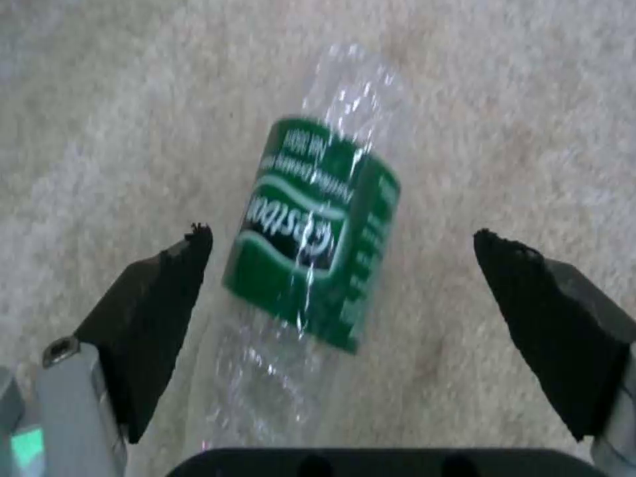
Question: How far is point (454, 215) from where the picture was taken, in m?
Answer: Approx. 0.181 m

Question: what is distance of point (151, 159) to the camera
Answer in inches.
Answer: Approx. 6.7 in

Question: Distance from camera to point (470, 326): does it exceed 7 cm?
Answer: Yes

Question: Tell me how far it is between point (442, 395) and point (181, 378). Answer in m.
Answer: Approx. 0.128 m

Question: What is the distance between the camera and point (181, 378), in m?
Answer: Approx. 0.153 m

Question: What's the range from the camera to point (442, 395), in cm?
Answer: Approx. 16.2 cm

